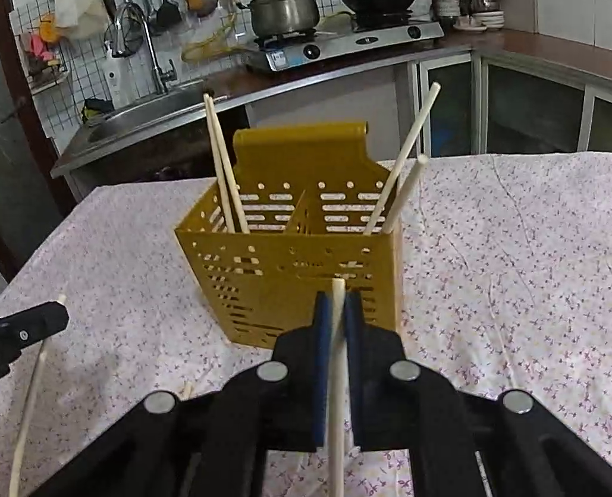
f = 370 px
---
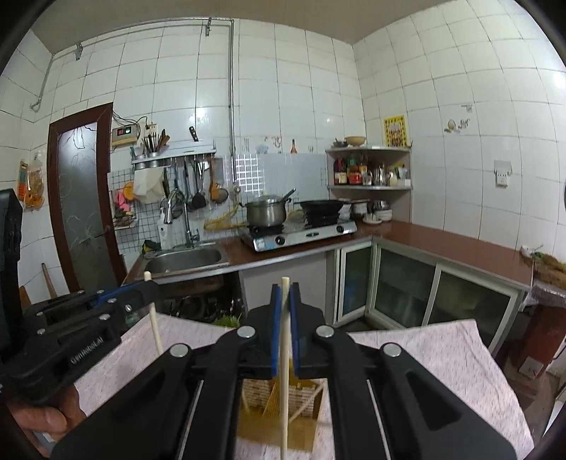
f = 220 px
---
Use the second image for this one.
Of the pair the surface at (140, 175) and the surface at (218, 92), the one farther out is the surface at (218, 92).
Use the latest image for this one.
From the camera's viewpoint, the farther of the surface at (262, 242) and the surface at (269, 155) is the surface at (269, 155).
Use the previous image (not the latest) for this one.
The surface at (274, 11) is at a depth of 41 inches.
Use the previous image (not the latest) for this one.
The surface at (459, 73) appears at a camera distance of 48 inches.
